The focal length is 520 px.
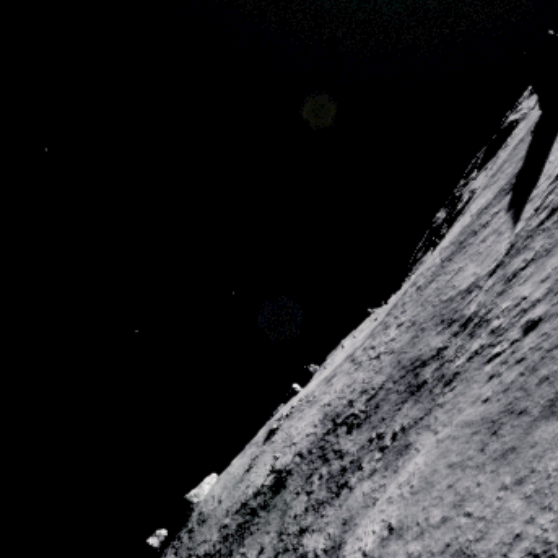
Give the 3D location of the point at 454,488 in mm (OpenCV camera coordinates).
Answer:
(4457, 5118, 13782)

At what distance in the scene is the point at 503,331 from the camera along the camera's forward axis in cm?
1811

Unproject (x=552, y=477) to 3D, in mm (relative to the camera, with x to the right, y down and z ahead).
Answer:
(4841, 3403, 9565)

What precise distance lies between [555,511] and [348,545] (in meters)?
13.8

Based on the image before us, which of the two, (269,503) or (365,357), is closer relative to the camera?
(269,503)

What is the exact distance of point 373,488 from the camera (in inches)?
890

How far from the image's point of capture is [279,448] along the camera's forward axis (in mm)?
54116

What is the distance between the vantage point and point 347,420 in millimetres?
36039

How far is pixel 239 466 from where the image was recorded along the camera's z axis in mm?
64490

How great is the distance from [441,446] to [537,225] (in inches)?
466

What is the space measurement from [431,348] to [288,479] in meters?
17.2

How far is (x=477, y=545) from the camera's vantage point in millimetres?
10872

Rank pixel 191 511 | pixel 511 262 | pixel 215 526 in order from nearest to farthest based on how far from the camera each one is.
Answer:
pixel 511 262, pixel 215 526, pixel 191 511

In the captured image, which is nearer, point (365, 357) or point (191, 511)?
point (365, 357)

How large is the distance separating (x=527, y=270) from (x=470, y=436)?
7743 millimetres

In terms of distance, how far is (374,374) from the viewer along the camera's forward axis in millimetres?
37353

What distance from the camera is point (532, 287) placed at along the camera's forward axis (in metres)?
17.8

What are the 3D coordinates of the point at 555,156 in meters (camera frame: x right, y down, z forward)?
(16.95, -7.49, 30.18)

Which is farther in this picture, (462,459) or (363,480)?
(363,480)

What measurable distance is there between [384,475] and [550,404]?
1212cm

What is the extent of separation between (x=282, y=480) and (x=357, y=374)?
9.70 metres

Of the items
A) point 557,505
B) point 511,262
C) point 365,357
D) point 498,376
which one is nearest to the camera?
point 557,505

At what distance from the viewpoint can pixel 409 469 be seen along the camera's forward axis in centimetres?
1915
